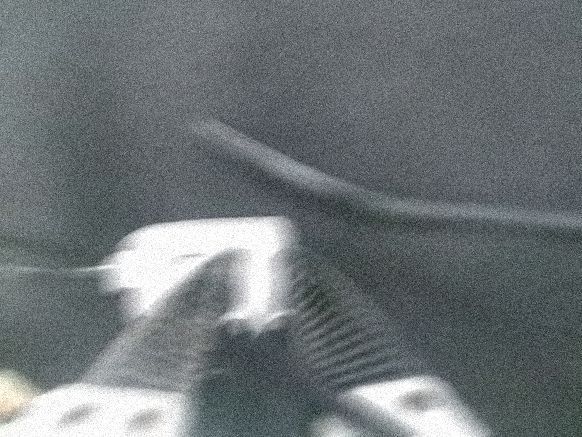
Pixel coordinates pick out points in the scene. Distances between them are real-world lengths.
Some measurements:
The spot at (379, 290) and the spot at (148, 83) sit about 3.9 inches from each other.
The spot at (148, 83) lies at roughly 5.2 inches from the camera.
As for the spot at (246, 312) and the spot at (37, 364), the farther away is the spot at (37, 364).
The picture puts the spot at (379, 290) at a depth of 5.3 inches.
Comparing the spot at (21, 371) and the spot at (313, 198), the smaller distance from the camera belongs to the spot at (313, 198).
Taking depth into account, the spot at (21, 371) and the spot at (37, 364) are 0.3 inches apart.
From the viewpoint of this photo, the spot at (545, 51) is 4.6 inches away.
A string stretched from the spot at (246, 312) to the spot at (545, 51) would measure 4.5 inches.
